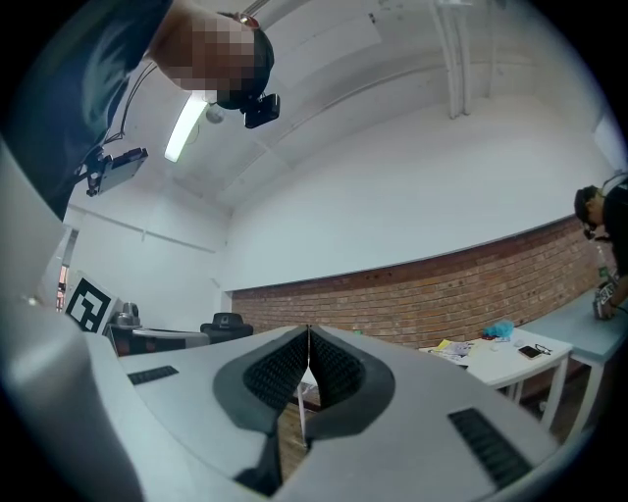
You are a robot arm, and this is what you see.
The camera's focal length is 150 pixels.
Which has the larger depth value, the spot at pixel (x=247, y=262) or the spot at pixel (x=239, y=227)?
The spot at pixel (x=239, y=227) is the farther one.
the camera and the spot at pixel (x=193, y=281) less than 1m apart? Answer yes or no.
no
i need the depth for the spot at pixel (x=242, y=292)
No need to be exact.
That's 2.3m.
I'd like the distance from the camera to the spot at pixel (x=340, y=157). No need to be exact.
Maybe 1.6m.
